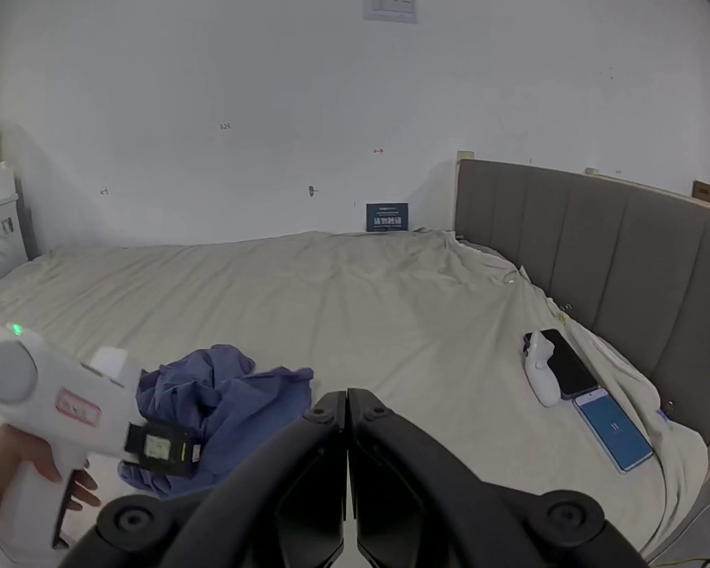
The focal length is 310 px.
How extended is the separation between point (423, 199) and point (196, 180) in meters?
0.946

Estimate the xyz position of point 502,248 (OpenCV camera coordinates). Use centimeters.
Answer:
(42.0, -9.7, 80.4)

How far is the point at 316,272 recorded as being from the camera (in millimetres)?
821

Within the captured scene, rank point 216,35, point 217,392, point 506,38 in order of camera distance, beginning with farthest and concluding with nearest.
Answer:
point 506,38
point 216,35
point 217,392

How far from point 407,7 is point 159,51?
1.038 meters

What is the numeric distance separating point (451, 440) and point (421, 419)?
0.164ft

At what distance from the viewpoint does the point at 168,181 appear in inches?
42.20

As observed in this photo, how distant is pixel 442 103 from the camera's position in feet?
3.491

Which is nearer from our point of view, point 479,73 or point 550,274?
point 550,274

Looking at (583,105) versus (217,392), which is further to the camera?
(583,105)

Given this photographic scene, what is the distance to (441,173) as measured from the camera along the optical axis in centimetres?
118.6

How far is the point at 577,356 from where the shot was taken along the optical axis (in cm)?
43.6

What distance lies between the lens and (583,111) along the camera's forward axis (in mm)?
1099

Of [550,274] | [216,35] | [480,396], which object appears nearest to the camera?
[480,396]

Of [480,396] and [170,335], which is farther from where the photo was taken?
[170,335]

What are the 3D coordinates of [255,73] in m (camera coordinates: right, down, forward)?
(-0.383, -0.798, 0.944)

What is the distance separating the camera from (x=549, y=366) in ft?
1.399

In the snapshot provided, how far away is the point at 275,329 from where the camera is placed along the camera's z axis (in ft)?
1.878

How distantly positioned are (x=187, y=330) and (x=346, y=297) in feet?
1.155

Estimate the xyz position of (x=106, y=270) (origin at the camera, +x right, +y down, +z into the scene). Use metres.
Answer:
(-0.849, -0.028, 0.823)

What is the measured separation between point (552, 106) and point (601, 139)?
0.401 metres

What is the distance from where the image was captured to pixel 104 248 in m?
1.068

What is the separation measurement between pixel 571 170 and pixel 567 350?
1.259m
